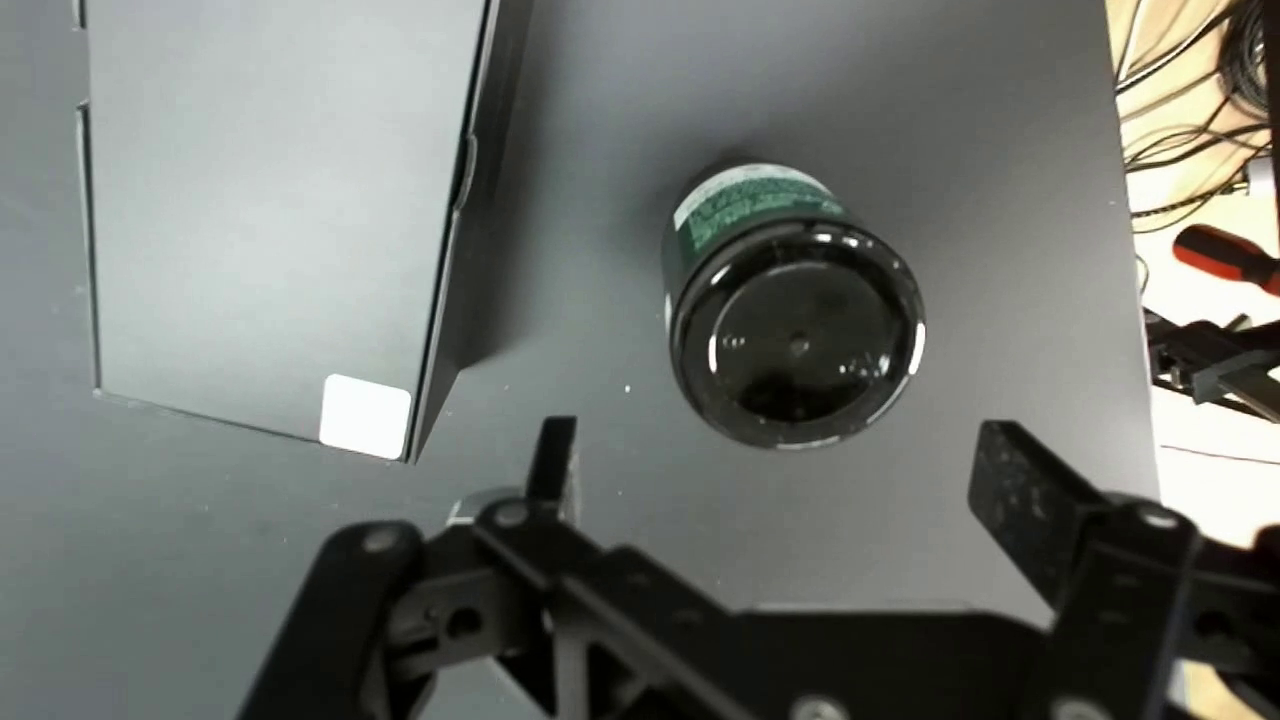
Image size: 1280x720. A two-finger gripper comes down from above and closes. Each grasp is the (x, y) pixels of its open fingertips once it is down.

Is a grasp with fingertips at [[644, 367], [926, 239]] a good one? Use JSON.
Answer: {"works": true}

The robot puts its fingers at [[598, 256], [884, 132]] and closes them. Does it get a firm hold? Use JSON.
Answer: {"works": false, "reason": "slips"}

